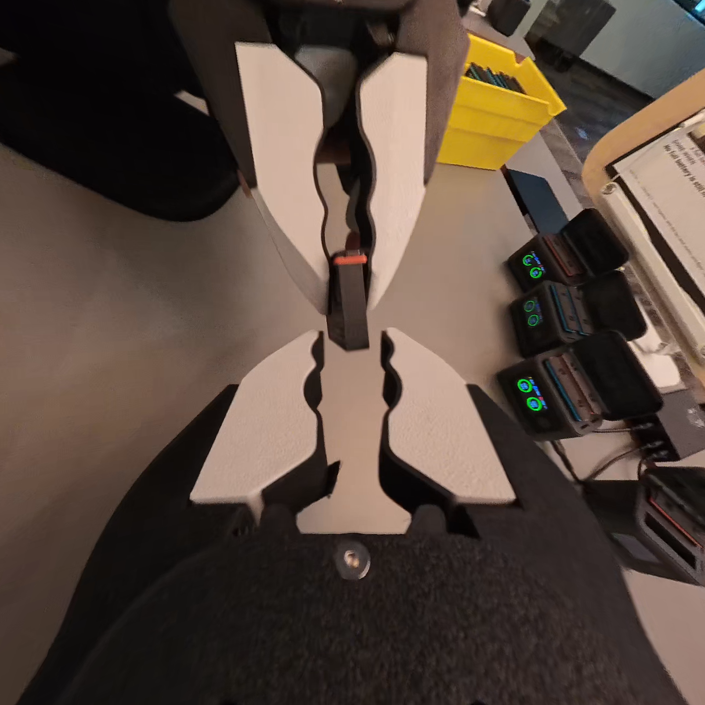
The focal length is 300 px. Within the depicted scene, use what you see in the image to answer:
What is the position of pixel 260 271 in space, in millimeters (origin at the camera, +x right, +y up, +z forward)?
(-80, 71, 258)

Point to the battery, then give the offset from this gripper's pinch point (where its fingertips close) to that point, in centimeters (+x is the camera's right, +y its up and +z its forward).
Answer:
[349, 305], offset (-0.1, 1.0, -2.7)

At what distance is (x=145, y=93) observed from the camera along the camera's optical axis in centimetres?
26.1

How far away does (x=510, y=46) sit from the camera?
57.4 cm

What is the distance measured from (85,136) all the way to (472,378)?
15.05 inches

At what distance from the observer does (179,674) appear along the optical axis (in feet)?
0.126

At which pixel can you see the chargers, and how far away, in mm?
[572,324], 292 mm

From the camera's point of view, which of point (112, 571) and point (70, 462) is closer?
point (112, 571)

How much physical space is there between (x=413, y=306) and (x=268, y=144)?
0.729 ft

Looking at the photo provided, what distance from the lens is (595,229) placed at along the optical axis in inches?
13.05

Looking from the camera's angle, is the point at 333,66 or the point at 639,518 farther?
the point at 639,518

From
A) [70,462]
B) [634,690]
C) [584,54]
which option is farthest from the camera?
[584,54]

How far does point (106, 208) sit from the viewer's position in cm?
23.2

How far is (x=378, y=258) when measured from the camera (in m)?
0.123

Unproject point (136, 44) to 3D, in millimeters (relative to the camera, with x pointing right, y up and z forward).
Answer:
(-140, 199, 191)

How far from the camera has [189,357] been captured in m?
0.212

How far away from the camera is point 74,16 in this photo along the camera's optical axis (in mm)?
182

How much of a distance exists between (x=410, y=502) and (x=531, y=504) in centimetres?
2.6

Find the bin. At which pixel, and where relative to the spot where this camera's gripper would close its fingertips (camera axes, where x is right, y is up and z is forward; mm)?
(492, 118), offset (175, 286, 228)

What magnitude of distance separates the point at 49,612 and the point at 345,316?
205 millimetres
